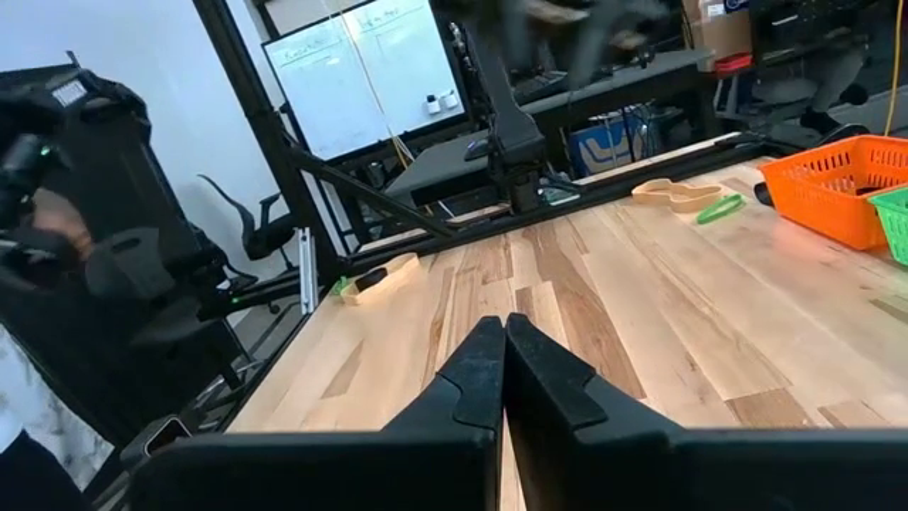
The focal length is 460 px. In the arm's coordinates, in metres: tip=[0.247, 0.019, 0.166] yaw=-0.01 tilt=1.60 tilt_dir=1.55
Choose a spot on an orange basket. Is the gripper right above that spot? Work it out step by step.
Orange basket: at (837, 210)
Going straight down, the gripper lands: below the picture
Gap right in the picture: about 0.292 m
Gap up in the picture: about 0.298 m
Picture right, in the arm's axes = (cos(yaw), sin(yaw)) = (cos(-0.01), sin(-0.01)) = (1.000, -0.010)
Picture up, in the arm's axes = (-sin(yaw), cos(yaw)) = (0.010, 1.000)
Move = gap right * picture right + gap up * picture up = 0.292 * (1.000, -0.010) + 0.298 * (0.010, 1.000) = (0.295, 0.295) m
Goal = tip + move = (0.247, 0.019) + (0.295, 0.295) = (0.542, 0.314) m
Distance to move = sqrt(0.295^2 + 0.295^2) = 0.417 m
Lined up (within 0.02 m)? 0.417 >= 0.02, so no
